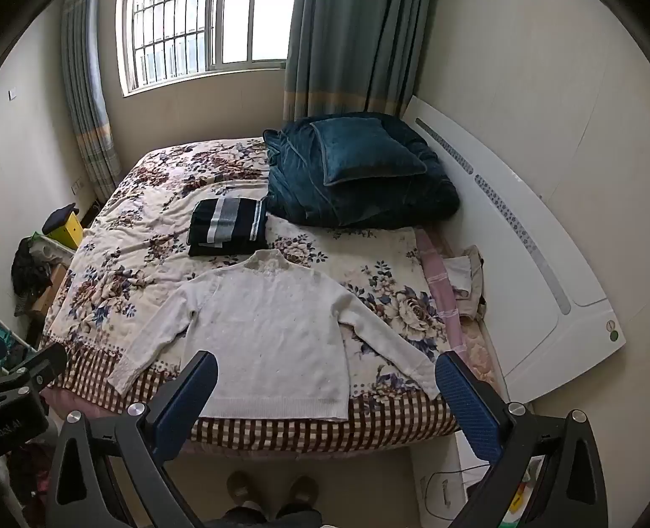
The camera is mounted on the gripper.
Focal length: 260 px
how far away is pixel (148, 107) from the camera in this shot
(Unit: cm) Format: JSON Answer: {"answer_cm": 141.4}
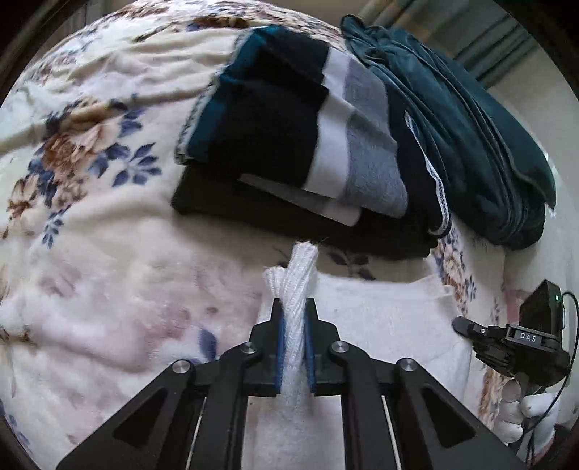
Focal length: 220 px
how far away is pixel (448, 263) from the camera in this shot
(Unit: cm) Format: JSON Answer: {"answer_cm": 31.4}
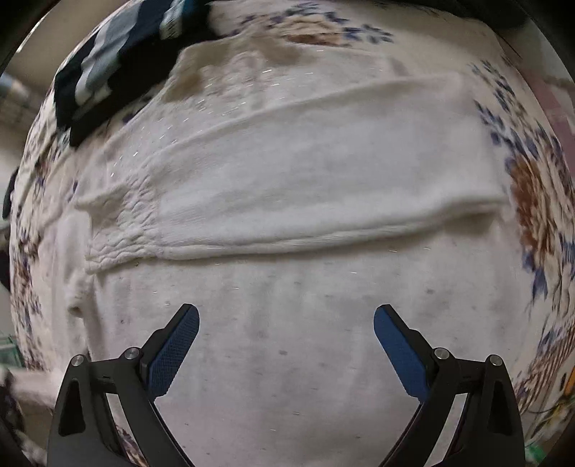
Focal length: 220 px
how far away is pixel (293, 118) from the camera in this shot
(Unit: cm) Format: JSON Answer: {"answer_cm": 17.9}
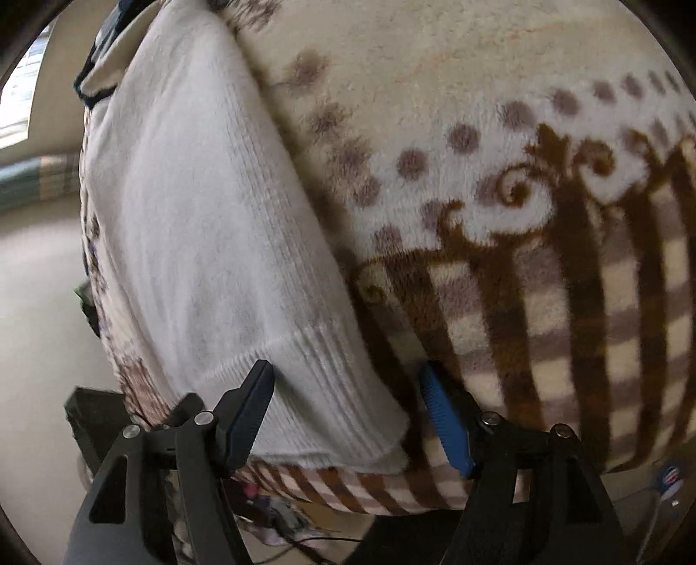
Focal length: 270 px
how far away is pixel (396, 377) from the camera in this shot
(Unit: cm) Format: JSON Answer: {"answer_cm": 10.1}
